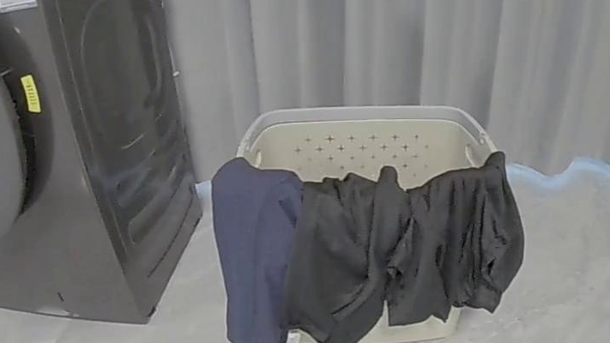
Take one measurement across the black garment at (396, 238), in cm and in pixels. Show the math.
Real size ≈ 22.3 cm
Opposite edges: (383, 169), (414, 322)
Size in the image = √((414 − 383)² + (322 − 169)²) = 156 px
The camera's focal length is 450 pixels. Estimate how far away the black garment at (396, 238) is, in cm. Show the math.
Distance from the camera = focal length × real size / size in the image = 450 × 22.3 / 156 = 64.3 cm
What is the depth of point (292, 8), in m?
1.082
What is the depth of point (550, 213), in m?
1.110
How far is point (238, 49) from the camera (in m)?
1.120
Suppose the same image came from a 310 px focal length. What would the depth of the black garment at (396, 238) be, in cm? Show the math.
Distance from the camera = focal length × real size / size in the image = 310 × 22.3 / 156 = 44.3 cm
